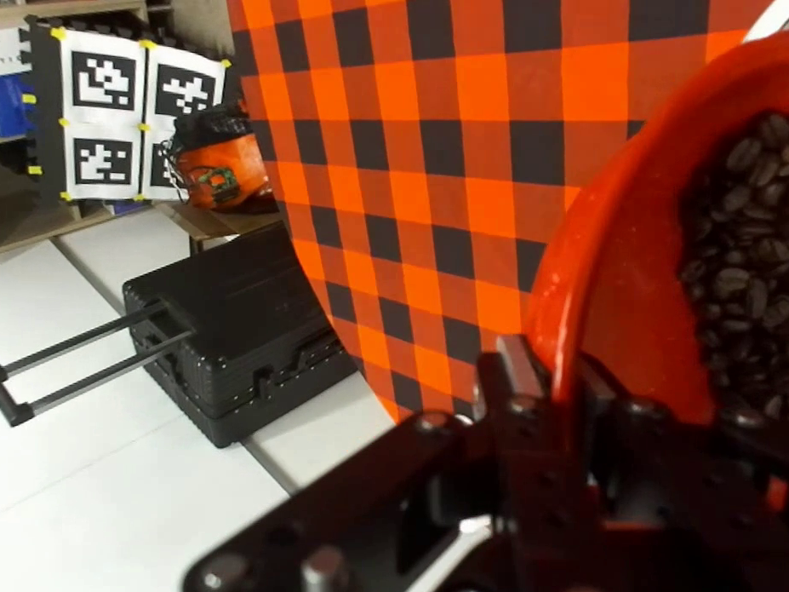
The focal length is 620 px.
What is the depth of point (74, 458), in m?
1.52
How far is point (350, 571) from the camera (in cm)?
8.8
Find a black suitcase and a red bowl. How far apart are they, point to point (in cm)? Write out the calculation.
Black suitcase: pixel (240, 350), depth: about 143.9 cm
Red bowl: pixel (633, 330), depth: about 20.4 cm
Difference in the image plane: about 48.6 cm
Depth difference = 143.9 - 20.4 = 123.5 cm
Total distance = sqrt(difference in the image plane^2 + depth difference^2) = sqrt(48.6^2 + 123.5^2) = 132.7 cm
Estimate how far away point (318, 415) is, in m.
1.74
